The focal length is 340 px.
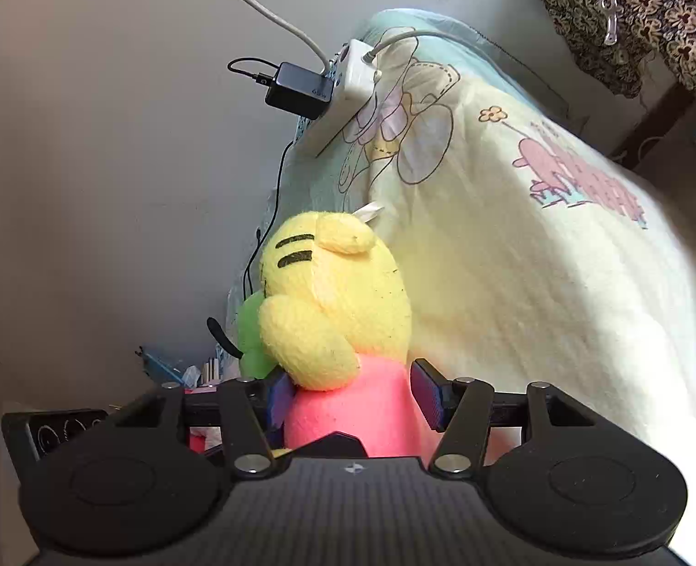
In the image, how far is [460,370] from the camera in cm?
15.2

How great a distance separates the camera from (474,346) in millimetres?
149

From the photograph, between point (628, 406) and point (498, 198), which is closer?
point (628, 406)

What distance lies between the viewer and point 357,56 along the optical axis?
304mm

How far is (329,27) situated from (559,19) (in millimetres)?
345

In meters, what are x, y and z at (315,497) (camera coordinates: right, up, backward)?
(-0.006, -0.036, -0.049)

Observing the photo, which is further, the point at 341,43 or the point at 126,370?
the point at 126,370

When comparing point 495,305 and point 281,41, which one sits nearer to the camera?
point 495,305

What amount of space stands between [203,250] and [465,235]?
2.200ft

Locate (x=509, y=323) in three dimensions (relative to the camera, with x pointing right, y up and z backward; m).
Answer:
(0.069, -0.018, -0.134)

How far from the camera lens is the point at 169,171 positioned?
54.5 cm

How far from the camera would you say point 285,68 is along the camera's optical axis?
0.30m

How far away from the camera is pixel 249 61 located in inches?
16.42

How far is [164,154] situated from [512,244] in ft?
1.93

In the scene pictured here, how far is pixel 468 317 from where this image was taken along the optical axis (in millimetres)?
156

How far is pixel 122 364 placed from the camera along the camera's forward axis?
108.7 cm

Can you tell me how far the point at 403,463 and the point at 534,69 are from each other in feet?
2.14

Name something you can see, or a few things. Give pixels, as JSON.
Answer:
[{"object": "green plush", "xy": [252, 336]}]
